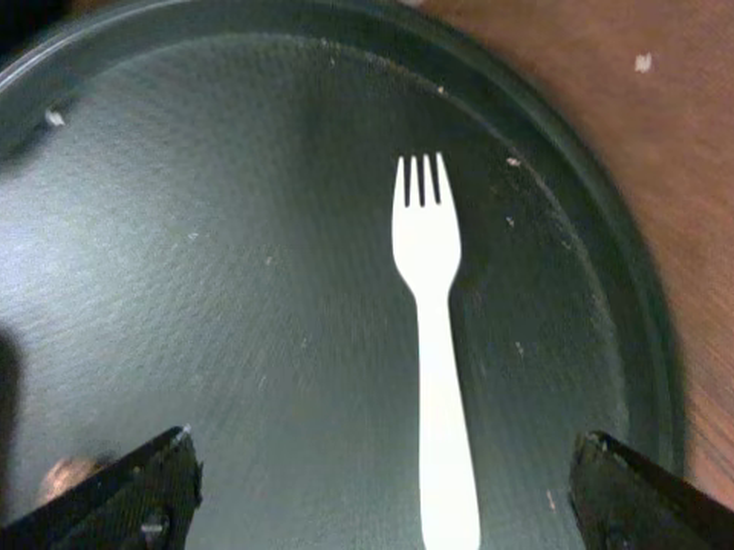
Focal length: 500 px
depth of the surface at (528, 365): 19.4 centimetres
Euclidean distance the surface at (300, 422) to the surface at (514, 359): 9.3 centimetres
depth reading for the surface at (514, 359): 19.5 centimetres
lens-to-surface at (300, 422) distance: 21.2 centimetres
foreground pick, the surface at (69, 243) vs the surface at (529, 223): The surface at (529, 223)
